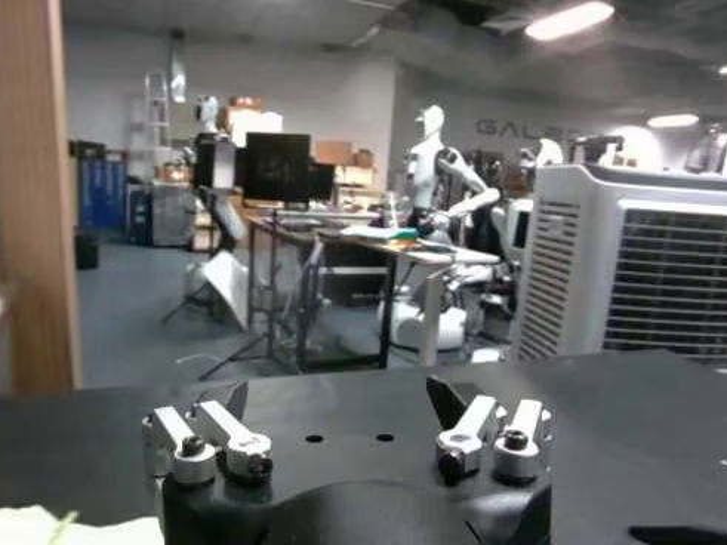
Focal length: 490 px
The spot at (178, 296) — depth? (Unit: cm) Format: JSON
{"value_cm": 384.9}

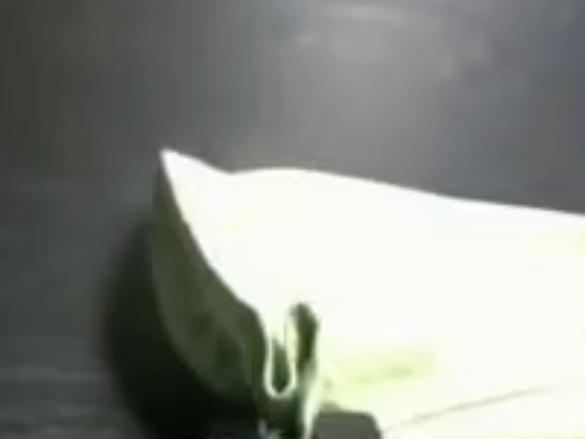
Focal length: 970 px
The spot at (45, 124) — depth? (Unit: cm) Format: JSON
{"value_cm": 33.6}

